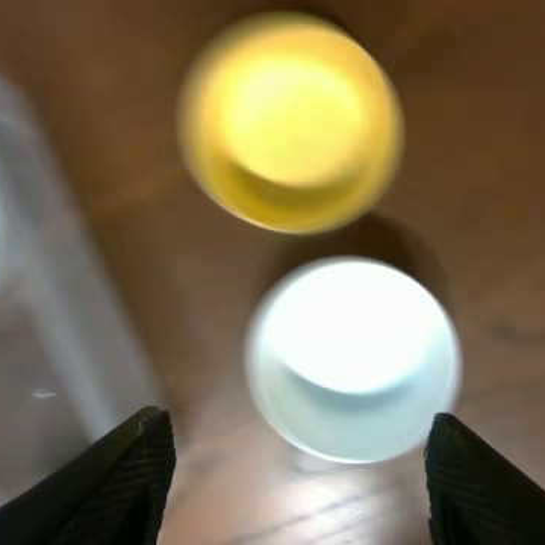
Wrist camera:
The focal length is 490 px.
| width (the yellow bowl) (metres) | 0.15 |
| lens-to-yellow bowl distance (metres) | 0.32 |
